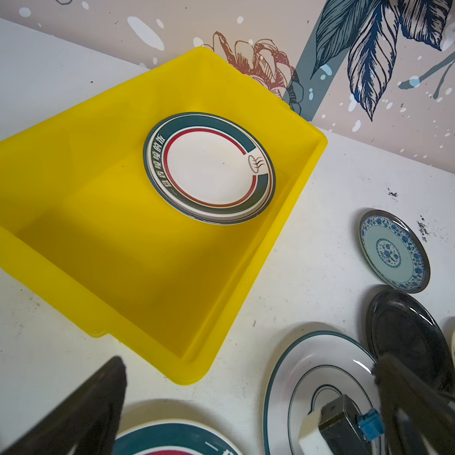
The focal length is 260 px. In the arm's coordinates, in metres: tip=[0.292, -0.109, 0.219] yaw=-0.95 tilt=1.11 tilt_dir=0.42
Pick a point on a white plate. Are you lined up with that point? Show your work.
White plate: at (316, 374)
Going straight down, the gripper lands at: (173, 394)
Offset right in the image ≈ 0.164 m
Offset up in the image ≈ 0.020 m
Image right, in the arm's axes = (cos(yaw), sin(yaw)) = (cos(-0.95), sin(-0.95)) = (0.582, -0.813)
Image up, in the arm's axes = (-sin(yaw), cos(yaw)) = (0.813, 0.582)
Move = offset right · image right + offset up · image up = 0.164 · (0.582, -0.813) + 0.020 · (0.813, 0.582) = (0.112, -0.122) m
New position = tip + move = (0.292, -0.109) + (0.112, -0.122) = (0.404, -0.231) m
Length of the move = √(0.112² + (-0.122)²) = 0.166 m
Lined up (within 0.02 m)? 0.166 ≥ 0.02, so no
